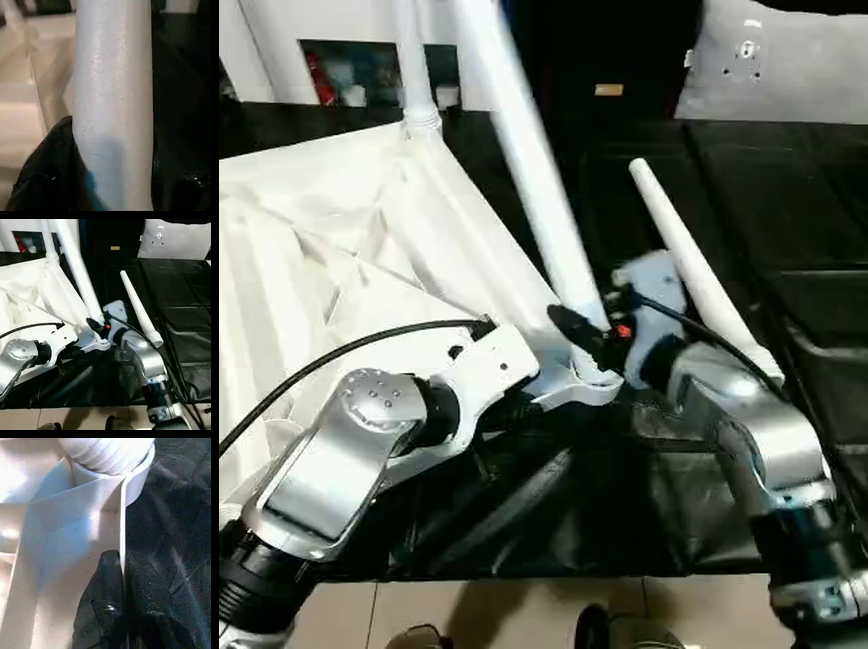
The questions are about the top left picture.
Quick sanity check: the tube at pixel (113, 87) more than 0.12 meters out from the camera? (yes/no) No
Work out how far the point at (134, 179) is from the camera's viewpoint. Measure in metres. 0.075 meters
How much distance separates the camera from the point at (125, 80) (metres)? 0.077 meters
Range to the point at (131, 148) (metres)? 0.075 meters
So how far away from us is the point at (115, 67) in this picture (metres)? 0.077 meters
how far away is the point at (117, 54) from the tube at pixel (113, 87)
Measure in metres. 0.015 meters
